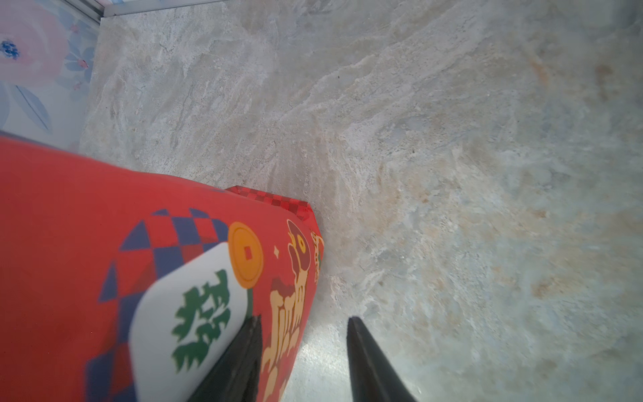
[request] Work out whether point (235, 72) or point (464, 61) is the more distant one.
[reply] Point (235, 72) is farther.
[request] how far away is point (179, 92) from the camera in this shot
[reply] 362 millimeters from the camera.
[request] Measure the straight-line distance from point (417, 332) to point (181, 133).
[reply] Approximately 404 millimeters.
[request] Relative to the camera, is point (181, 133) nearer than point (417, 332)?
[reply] Nope.
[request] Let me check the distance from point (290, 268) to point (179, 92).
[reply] approx 358 millimeters
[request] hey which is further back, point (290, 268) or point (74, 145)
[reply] Looks like point (74, 145).
